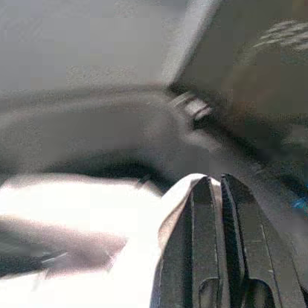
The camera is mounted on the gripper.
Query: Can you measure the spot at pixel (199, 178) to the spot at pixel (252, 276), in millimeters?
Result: Roughly 39 millimeters in a straight line.
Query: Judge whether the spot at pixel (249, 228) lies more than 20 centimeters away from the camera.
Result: no
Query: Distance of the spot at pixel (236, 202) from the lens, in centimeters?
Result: Looks like 8.5 centimeters.
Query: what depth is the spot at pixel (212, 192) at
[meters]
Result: The depth is 0.089 meters.
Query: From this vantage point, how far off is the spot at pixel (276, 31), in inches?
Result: The spot at pixel (276, 31) sits about 13.1 inches away.
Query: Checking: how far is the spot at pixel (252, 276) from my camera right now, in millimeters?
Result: Roughly 67 millimeters from the viewpoint.
